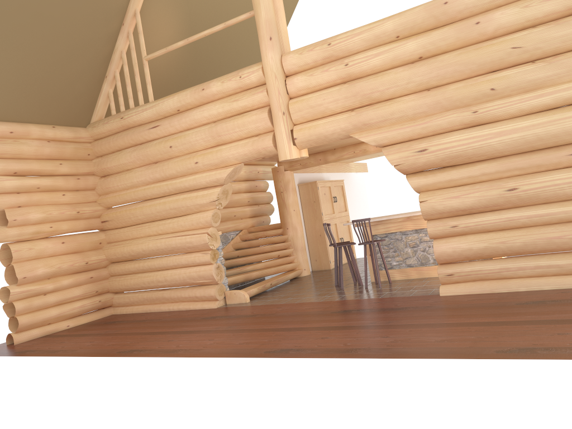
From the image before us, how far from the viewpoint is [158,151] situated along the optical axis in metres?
10.5

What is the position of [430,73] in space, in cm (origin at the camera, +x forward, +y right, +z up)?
(755, 220, 215)

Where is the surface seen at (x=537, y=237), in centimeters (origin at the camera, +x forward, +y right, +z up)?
(696, 353, -33)

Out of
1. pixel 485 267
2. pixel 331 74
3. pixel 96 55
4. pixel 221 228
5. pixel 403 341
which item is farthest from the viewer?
pixel 221 228

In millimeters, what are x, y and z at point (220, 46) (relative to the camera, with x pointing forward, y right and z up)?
(13651, -1809, 4641)

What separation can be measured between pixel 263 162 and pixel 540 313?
983cm

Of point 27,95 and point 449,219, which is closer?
point 449,219

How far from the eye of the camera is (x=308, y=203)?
44.2 ft

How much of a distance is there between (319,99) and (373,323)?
12.9 feet

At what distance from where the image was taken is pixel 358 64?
8174 millimetres

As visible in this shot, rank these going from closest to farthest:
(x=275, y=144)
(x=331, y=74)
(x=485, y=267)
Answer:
(x=485, y=267) → (x=331, y=74) → (x=275, y=144)

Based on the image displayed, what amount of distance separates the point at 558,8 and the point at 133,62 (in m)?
8.20

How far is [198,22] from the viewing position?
494 inches

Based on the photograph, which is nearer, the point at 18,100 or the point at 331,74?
the point at 331,74

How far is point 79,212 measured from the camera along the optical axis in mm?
11041

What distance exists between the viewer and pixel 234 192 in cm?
1318

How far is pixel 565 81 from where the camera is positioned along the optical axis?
6.75 m

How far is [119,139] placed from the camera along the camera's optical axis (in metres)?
11.1

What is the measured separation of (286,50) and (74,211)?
581 cm

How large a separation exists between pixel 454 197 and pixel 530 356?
3.43m

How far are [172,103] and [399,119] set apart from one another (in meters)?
4.80

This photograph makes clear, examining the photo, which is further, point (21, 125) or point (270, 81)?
point (21, 125)

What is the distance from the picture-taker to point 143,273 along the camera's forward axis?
36.3ft
